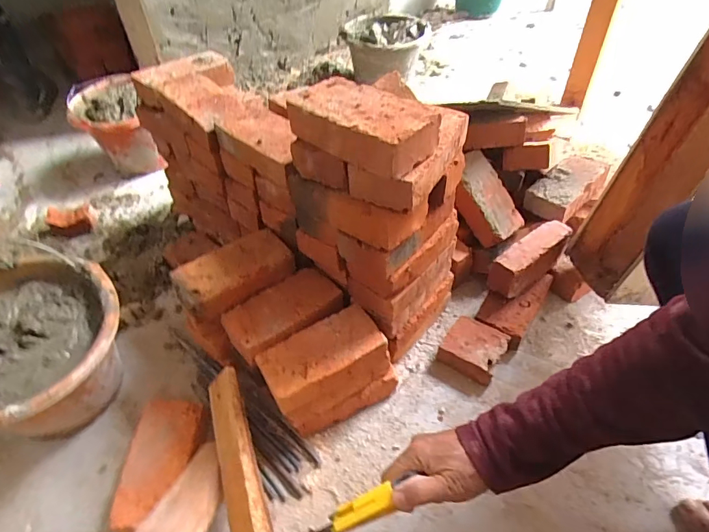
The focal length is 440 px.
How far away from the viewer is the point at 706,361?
341mm

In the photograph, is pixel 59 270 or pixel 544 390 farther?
pixel 59 270

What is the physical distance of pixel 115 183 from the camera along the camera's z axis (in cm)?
99.5

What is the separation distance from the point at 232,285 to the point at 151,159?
0.570 meters

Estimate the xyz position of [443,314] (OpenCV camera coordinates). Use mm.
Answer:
(152, 83, 756)

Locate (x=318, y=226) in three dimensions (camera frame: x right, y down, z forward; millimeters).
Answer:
(-46, -51, 556)

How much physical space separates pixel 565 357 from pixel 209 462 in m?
0.540

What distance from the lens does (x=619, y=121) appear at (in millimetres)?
1322

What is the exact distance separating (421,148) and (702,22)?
99.91 inches

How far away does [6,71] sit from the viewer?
110.0 cm

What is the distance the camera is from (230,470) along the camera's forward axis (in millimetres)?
508

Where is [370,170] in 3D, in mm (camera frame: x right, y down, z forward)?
(16, -98, 451)

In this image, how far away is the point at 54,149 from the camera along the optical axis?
1.104 m

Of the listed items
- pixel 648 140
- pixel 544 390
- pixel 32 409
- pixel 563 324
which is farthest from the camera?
pixel 563 324

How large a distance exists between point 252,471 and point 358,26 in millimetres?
1162

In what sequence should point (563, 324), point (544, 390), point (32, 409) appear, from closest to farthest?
point (544, 390) < point (32, 409) < point (563, 324)

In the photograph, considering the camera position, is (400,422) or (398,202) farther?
(400,422)

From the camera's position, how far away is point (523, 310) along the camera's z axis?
27.61 inches

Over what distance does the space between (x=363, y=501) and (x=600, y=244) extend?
0.537 metres

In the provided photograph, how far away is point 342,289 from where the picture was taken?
629 millimetres

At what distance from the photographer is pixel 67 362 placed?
553 millimetres

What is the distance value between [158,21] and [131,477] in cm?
97.2

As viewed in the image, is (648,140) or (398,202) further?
(648,140)
